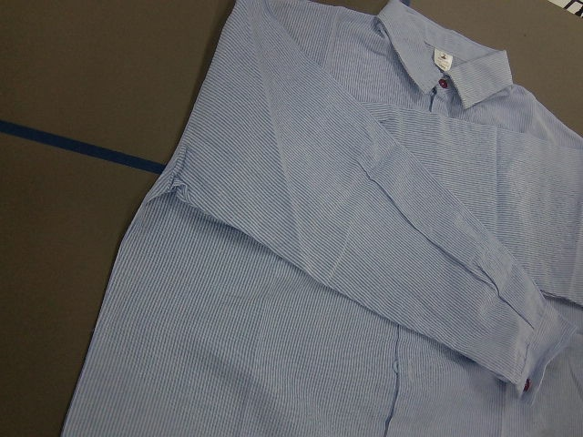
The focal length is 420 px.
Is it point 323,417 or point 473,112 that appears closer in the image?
point 323,417

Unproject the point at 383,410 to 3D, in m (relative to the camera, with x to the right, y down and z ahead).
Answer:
(0.083, 0.173, 0.387)

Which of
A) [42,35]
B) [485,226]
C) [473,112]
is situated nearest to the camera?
[42,35]

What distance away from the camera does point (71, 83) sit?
0.361 m

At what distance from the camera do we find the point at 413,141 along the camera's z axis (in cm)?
46.3

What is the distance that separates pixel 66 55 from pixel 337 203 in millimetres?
275

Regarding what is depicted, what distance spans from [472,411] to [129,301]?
0.342 m

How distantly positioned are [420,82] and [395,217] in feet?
0.532

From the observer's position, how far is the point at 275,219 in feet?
1.276

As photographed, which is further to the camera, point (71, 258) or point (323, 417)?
point (323, 417)

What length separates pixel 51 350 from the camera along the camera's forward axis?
316 millimetres

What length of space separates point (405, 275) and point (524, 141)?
0.251 m

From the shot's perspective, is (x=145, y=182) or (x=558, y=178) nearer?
(x=145, y=182)

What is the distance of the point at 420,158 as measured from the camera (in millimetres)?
461

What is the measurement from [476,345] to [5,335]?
1.358 ft

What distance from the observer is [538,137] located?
533 millimetres

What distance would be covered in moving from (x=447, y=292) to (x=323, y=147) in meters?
0.195

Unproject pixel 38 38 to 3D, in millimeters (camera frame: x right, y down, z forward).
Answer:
(-217, -156, 360)

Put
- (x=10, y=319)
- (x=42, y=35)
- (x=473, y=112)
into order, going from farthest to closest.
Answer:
1. (x=473, y=112)
2. (x=42, y=35)
3. (x=10, y=319)

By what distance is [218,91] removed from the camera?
1.318 ft

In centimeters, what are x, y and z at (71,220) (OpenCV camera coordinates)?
(-17.6, 0.0, 33.9)

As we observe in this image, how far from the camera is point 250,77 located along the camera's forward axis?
0.415 meters

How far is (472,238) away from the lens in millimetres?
456
